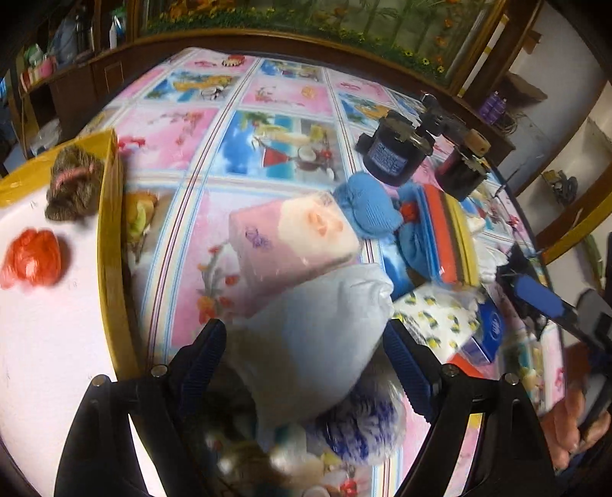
Input: Tell me if point (x=367, y=288) is beyond 22 centimeters from the camera.
Output: no
Input: Is point (x=299, y=58) farther from the camera than point (x=303, y=333)?
Output: yes
Input: For this photo, is point (x=286, y=118) or point (x=175, y=221) closer to the camera?
Output: Of the two, point (x=286, y=118) and point (x=175, y=221), the one nearest the camera is point (x=175, y=221).
Input: How much distance separates the camera from point (x=190, y=127)?
Output: Along the camera's viewing axis, point (x=190, y=127) is 21.2 centimeters out.
Input: what depth is point (x=427, y=398) at
Output: Point (x=427, y=398) has a depth from the camera of 6.2 centimeters.
